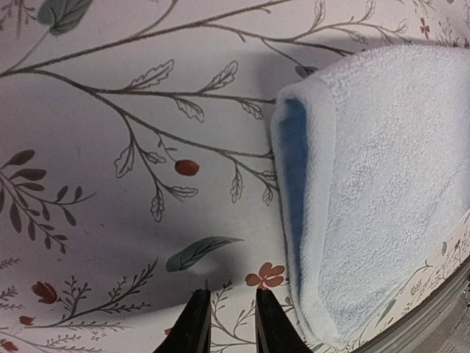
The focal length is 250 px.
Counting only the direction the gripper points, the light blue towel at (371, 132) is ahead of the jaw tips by 1.6in.
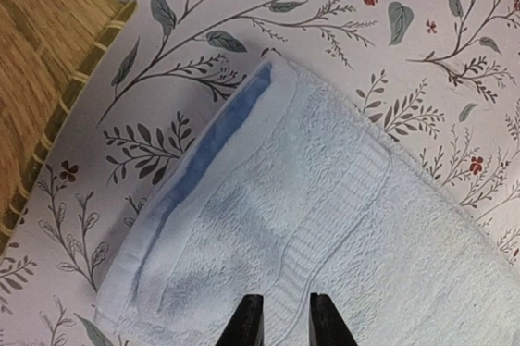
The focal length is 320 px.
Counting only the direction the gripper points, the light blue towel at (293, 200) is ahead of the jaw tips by 3.3in.
